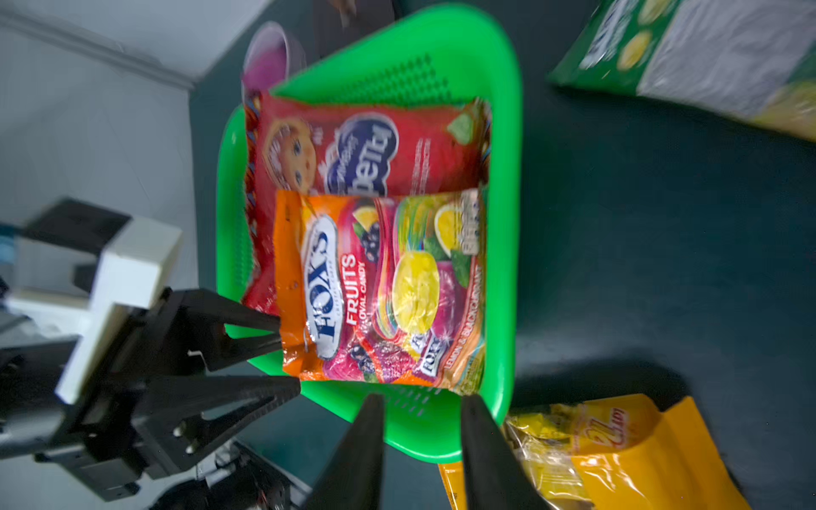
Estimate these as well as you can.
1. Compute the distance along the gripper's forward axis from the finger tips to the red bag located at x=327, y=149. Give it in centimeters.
17.3
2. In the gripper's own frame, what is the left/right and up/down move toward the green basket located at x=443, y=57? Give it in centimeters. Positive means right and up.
1.7, 11.0
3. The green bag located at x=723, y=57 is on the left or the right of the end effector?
right
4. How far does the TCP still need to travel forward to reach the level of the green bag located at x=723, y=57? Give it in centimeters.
12.1
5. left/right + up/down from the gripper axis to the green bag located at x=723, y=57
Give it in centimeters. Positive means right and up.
16.7, 10.6
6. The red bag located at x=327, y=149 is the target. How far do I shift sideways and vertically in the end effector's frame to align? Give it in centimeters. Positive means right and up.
-7.1, 5.3
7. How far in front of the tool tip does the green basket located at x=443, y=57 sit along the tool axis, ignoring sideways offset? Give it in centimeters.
16.3
